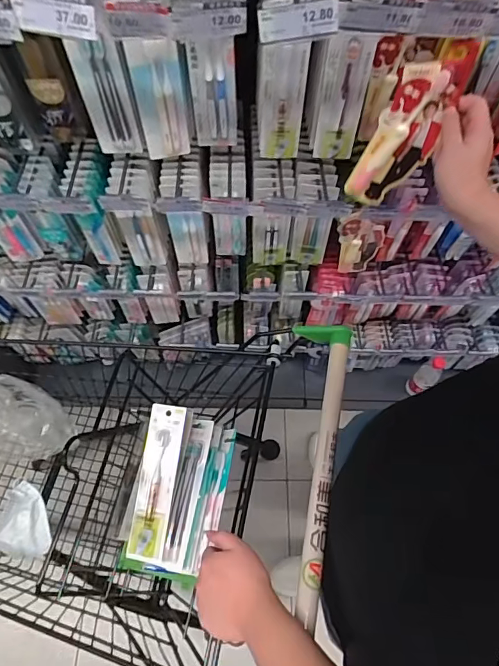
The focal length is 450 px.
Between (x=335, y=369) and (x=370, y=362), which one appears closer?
(x=335, y=369)

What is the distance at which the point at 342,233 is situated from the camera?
87.7 centimetres

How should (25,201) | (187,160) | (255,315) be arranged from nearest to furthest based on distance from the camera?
(25,201), (187,160), (255,315)

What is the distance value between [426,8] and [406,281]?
0.632 meters

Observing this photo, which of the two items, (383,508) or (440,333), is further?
(440,333)

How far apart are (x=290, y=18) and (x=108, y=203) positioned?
38.4 centimetres

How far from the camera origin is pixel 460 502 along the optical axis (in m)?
0.469

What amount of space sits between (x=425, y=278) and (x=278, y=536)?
0.842 meters

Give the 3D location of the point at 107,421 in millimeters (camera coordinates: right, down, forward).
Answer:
(-345, 216, 1104)

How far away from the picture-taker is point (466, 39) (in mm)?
524

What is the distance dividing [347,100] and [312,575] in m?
0.634

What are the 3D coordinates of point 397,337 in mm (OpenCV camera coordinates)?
(409, 12, 1259)

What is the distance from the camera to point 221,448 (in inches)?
31.52

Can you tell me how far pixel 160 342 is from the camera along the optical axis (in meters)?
1.225

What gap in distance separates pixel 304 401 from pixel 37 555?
808 mm

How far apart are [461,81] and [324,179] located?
285 mm

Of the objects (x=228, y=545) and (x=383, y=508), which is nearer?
(x=383, y=508)

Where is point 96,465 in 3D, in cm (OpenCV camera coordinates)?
(-35.5, 30.8, 105.6)

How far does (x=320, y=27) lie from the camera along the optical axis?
496 millimetres

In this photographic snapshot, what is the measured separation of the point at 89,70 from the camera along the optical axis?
619 mm

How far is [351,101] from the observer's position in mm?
652

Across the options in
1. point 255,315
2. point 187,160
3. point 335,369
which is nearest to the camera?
point 335,369

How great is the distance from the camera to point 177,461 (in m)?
0.727
